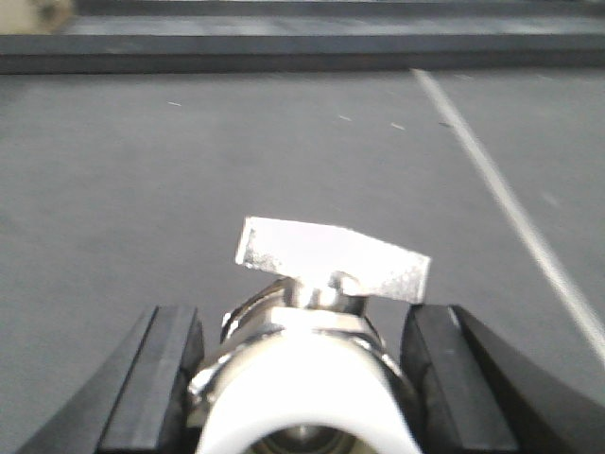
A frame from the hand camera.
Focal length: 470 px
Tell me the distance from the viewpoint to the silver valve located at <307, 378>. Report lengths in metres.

0.079 m

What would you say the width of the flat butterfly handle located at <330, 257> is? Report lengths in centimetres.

1.4 cm

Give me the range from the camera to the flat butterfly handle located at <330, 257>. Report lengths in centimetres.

10.4 cm

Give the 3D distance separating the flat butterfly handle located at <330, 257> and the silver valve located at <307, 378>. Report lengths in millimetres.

31 mm

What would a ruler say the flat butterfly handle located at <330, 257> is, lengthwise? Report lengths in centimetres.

4.5 cm

